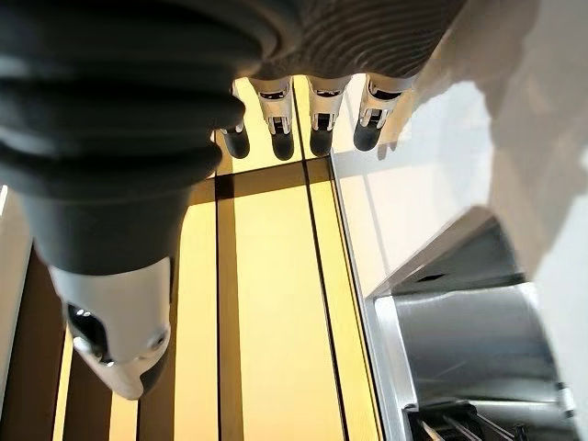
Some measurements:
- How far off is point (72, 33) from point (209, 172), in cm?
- 3.3 cm
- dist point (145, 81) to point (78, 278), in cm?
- 4.5 cm
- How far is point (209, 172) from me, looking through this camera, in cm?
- 6.9 cm
